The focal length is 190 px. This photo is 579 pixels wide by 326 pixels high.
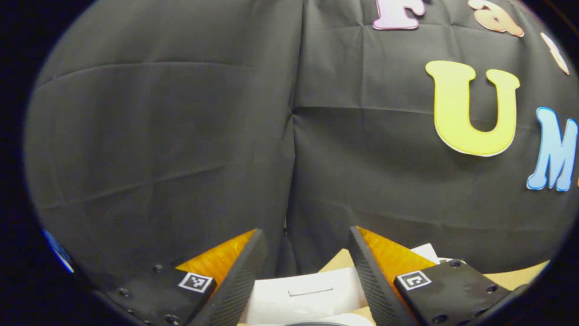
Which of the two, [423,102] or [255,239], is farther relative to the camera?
[423,102]

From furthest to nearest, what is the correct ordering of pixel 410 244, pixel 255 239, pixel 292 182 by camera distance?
pixel 292 182, pixel 410 244, pixel 255 239

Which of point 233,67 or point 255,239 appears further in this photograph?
point 233,67

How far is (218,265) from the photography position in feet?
0.310

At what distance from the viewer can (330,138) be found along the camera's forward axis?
27.42 inches

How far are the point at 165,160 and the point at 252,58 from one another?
49.2 cm

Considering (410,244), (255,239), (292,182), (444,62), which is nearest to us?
(255,239)

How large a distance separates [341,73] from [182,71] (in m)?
0.563

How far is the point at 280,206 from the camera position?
2.596ft

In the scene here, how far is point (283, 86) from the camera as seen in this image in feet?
2.240

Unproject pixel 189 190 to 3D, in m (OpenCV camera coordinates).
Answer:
(-0.328, 0.105, 0.554)

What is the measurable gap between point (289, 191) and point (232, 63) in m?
0.621

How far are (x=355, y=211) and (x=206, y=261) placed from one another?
661mm

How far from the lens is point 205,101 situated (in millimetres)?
530

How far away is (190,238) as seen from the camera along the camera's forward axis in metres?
0.573

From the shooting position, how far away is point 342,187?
0.688 metres

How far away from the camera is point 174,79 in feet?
1.466

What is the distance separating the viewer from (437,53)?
0.383 m

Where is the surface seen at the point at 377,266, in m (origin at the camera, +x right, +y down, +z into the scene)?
(0.050, 0.070, 0.087)

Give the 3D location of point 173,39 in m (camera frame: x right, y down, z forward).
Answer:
(-0.383, -0.427, 0.387)

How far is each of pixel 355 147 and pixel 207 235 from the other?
2.151 ft

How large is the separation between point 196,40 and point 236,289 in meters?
0.697
